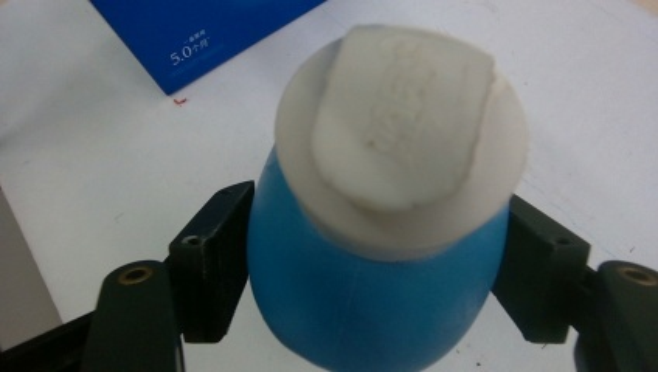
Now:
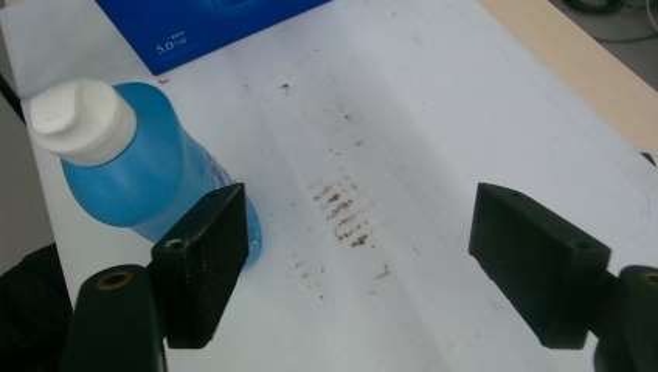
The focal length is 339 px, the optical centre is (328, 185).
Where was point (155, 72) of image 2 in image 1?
[169, 90]
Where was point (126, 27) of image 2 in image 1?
[130, 30]
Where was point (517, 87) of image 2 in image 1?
[634, 45]
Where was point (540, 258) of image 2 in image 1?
on the gripper
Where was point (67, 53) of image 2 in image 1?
[39, 83]
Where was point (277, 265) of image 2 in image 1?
hidden
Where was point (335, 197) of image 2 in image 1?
hidden
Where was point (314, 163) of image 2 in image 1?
hidden
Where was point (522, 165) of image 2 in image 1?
out of view
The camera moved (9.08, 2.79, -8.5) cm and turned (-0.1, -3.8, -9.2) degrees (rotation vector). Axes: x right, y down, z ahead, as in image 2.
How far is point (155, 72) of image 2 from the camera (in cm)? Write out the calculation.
Match in image 1: (169, 90)
Lens distortion: small
Corrected for the turn = (169, 90) rotated by (0.1, 3.8, 9.2) degrees = (212, 70)
Parallax in x = 212 − 155 = 57 px
Pixels from centre = 212 − 328 = -116 px
Depth = (focal length × move right − pixels from centre × move ahead) ÷ parallax = (339 × 9.08 − (-116) × (-8.5)) ÷ 57 = (3078.12 − 986) ÷ 57 = 2092.12 ÷ 57 = 36.7 cm
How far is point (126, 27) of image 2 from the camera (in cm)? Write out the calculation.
Match in image 1: (130, 30)
Lens distortion: small
Corrected for the turn = (130, 30) rotated by (0.1, 3.8, 9.2) degrees = (185, 7)
Parallax in x = 185 − 126 = 59 px
Pixels from centre = 185 − 328 = -143 px
Depth = (focal length × move right − pixels from centre × move ahead) ÷ parallax = (339 × 9.08 − (-143) × (-8.5)) ÷ 59 = (3078.12 − 1215.5) ÷ 59 = 1862.62 ÷ 59 = 31.6 cm
